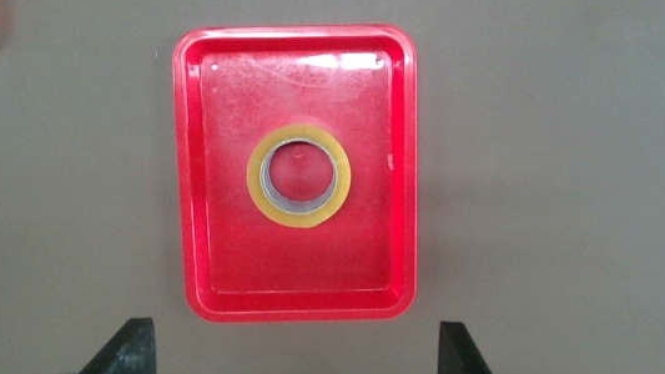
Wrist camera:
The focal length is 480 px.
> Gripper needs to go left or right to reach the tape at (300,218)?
left
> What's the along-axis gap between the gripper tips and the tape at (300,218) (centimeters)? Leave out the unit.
36
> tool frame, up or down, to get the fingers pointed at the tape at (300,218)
down
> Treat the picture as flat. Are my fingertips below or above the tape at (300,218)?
below
